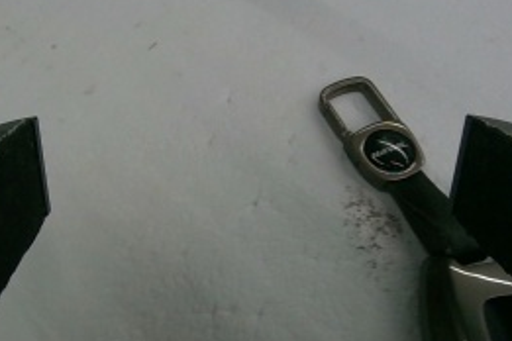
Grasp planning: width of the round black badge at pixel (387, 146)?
1.5 centimetres
